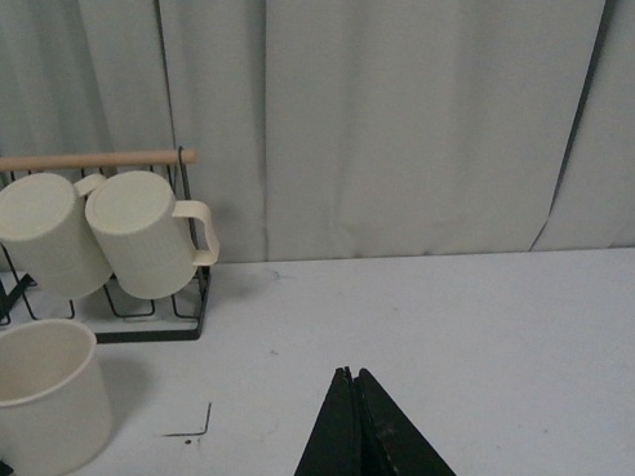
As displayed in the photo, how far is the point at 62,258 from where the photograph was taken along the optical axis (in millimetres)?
424

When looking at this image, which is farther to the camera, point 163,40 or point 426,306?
point 426,306

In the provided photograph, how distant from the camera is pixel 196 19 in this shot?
46.7cm

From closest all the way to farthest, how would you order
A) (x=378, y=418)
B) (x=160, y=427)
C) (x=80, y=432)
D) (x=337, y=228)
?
(x=378, y=418) < (x=80, y=432) < (x=160, y=427) < (x=337, y=228)

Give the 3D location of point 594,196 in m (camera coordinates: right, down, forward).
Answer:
(0.322, -0.047, 0.616)

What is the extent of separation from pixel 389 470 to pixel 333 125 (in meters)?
0.490

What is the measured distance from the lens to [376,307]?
1.845 ft

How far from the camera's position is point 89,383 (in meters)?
0.345

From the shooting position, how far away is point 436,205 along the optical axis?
24.14 inches

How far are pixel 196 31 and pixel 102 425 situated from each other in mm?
350

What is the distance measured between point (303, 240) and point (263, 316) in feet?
0.405

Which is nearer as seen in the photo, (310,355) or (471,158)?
(310,355)

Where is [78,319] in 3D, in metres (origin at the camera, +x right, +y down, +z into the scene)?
(-0.257, 0.087, 0.533)

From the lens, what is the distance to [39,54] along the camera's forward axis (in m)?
0.469

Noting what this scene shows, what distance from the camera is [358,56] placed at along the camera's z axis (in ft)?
1.657

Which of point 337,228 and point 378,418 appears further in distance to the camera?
point 337,228

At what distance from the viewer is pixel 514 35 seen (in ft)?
1.662

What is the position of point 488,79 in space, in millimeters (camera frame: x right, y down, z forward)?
(170, -158, 530)

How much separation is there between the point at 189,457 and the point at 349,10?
41.0 centimetres

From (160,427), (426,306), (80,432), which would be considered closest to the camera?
(80,432)

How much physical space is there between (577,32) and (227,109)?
34.1 cm

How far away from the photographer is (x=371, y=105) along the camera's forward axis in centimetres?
53.4

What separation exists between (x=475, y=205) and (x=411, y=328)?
0.180 metres
